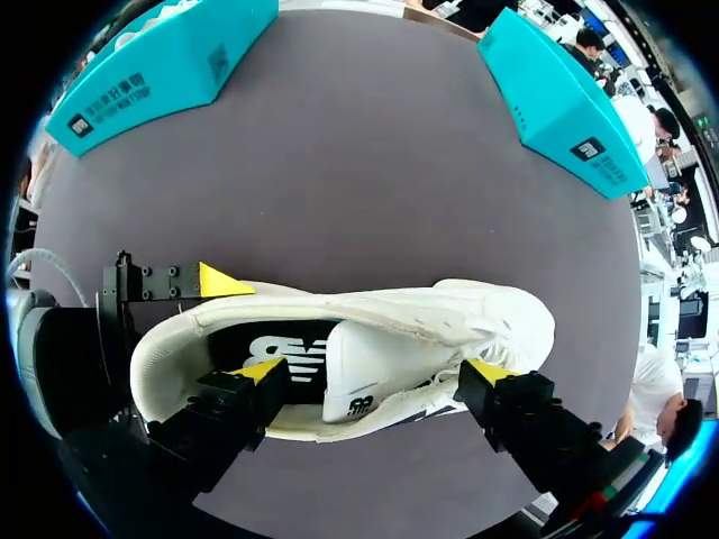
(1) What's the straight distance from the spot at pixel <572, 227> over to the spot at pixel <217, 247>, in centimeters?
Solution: 45.0
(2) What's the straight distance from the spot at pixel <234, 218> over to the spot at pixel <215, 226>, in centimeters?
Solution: 1.9
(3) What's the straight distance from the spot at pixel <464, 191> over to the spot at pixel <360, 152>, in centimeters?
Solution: 11.1
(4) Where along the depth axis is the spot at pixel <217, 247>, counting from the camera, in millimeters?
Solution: 163
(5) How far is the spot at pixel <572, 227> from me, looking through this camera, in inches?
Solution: 10.5
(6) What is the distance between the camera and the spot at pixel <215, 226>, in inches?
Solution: 6.4
